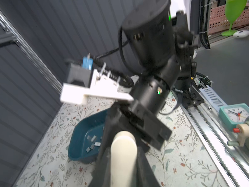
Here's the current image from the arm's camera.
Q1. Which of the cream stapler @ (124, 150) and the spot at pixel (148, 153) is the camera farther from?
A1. My answer is the spot at pixel (148, 153).

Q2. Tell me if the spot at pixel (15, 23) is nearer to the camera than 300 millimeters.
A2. No.

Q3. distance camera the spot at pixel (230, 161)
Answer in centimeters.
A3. It's roughly 25.5 centimeters from the lens.

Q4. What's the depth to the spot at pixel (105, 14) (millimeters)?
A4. That's 559 millimeters.

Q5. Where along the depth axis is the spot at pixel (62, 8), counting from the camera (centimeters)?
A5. About 54.0 centimeters from the camera.

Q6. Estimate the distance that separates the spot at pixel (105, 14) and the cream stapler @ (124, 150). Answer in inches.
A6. It's about 25.8 inches.

